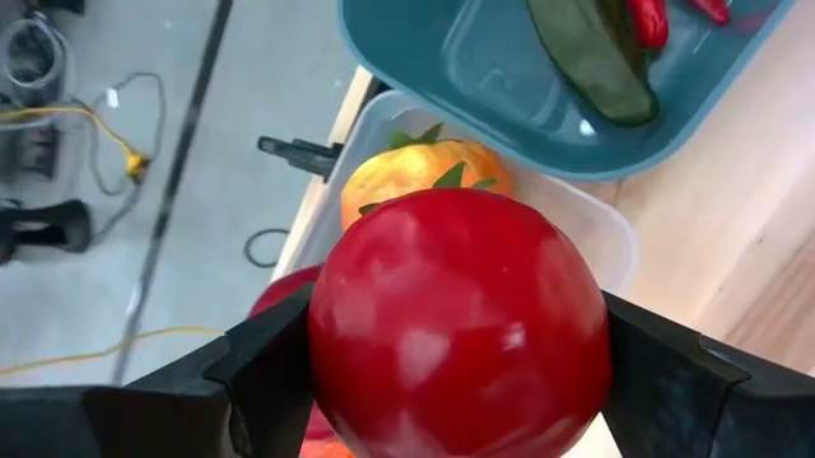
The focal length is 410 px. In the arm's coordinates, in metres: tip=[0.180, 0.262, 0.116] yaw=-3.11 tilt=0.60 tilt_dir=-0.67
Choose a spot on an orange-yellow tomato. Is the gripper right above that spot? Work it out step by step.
Orange-yellow tomato: at (427, 172)
Where the gripper would land: (450, 305)
Offset right in the picture ≈ -0.028 m
Offset up in the picture ≈ 0.045 m
Picture right, in the arm's axes = (cos(yaw), sin(yaw)) = (cos(-3.11), sin(-3.11)) = (-1.000, -0.032)
Picture up, in the arm's axes = (-sin(yaw), cos(yaw)) = (0.032, -1.000)
Move = offset right × picture right + offset up × picture up = -0.028 × (-1.000, -0.032) + 0.045 × (0.032, -1.000) = (0.029, -0.044) m
New position = tip + move = (0.180, 0.262) + (0.029, -0.044) = (0.209, 0.218) m
Length of the move = √(0.029² + (-0.044)²) = 0.053 m
Lined up (within 0.02 m)? 0.053 ≥ 0.02, so no
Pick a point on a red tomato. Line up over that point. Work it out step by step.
Red tomato: at (460, 323)
Where the gripper would land: (450, 305)
Offset right in the picture ≈ 0.017 m
Offset up in the picture ≈ 0.003 m
Picture right, in the arm's axes = (cos(yaw), sin(yaw)) = (cos(-3.11), sin(-3.11)) = (-1.000, -0.032)
Picture up, in the arm's axes = (-sin(yaw), cos(yaw)) = (0.032, -1.000)
Move = offset right × picture right + offset up × picture up = 0.017 × (-1.000, -0.032) + 0.003 × (0.032, -1.000) = (-0.017, -0.004) m
New position = tip + move = (0.180, 0.262) + (-0.017, -0.004) = (0.163, 0.258) m
Length of the move = √((-0.017)² + (-0.004)²) = 0.017 m
Already lined up (within 0.02 m)? 0.017 < 0.02, so yes
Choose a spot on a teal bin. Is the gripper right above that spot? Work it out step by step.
Teal bin: at (511, 108)
Where the gripper would land: (450, 305)
Offset right in the picture ≈ -0.010 m, ignoring height (the point only appears right of the landing spot because of the viewpoint)
Offset up in the picture ≈ 0.086 m
Picture right, in the arm's axes = (cos(yaw), sin(yaw)) = (cos(-3.11), sin(-3.11)) = (-1.000, -0.032)
Picture up, in the arm's axes = (-sin(yaw), cos(yaw)) = (0.032, -1.000)
Move = offset right × picture right + offset up × picture up = -0.010 × (-1.000, -0.032) + 0.086 × (0.032, -1.000) = (0.013, -0.086) m
New position = tip + move = (0.180, 0.262) + (0.013, -0.086) = (0.193, 0.176) m
Length of the move = √(0.013² + (-0.086)²) = 0.087 m
Lined up (within 0.02 m)? 0.087 ≥ 0.02, so no
